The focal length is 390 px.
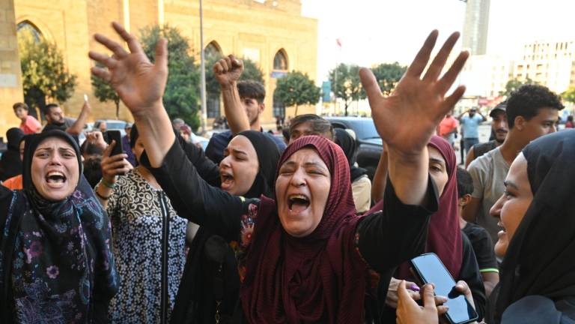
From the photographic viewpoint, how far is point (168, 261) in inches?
92.7

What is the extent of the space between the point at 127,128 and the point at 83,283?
5883mm

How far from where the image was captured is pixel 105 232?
85.9 inches

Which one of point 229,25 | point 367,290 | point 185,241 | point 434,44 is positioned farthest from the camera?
point 229,25

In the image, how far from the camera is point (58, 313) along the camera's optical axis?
201 centimetres

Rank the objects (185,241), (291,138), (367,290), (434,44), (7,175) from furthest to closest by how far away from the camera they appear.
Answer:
(7,175) > (291,138) > (185,241) > (367,290) > (434,44)

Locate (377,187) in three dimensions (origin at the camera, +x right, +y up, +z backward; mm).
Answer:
(626, -179, -2723)

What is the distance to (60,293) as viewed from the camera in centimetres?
201

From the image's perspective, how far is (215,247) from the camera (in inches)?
70.8

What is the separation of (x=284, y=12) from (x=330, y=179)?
44266 mm

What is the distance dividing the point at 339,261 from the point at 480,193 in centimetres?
204

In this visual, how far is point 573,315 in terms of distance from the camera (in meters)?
1.01

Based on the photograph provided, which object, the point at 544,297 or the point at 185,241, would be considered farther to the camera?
the point at 185,241

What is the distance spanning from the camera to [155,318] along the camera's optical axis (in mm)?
2334

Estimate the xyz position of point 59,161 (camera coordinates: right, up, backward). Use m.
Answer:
(-1.24, 0.00, -2.13)

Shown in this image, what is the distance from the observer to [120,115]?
31344 mm

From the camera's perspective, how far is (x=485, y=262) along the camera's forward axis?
1.94 m

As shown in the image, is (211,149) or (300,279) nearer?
(300,279)

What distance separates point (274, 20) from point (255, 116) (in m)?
39.4

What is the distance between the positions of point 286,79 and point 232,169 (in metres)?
35.7

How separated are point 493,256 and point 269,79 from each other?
133 feet

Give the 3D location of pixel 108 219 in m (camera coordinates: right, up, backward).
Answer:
(-1.03, -0.33, -2.26)

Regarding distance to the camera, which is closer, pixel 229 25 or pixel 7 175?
pixel 7 175
